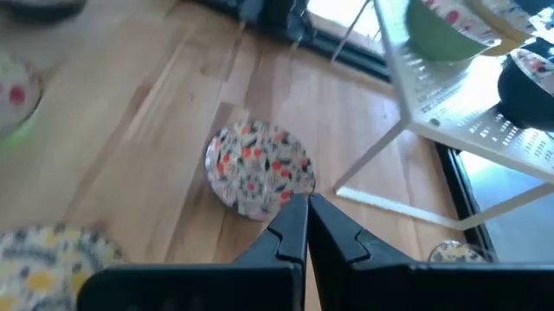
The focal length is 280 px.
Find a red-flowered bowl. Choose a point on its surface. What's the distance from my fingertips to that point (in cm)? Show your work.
Where the fingertips would meet: at (309, 203), depth ~ 10.9 cm
Red-flowered bowl: at (258, 162), depth ~ 34.4 cm
Ahead = object depth - fingertip depth = 34.4 - 10.9 = 23.5 cm
Right of the fingertips ~ -4.0 cm
Down from the fingertips ~ -1.0 cm
Distance = sqrt(ahead**2 + right**2 + down**2) = sqrt(23.5**2 + (-4.0)**2 + (-1.0)**2) = 23.9 cm
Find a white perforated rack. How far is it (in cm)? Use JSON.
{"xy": [447, 92], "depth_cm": 32.6}
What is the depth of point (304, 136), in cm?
42.3
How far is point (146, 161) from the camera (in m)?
0.308
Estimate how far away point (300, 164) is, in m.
0.327
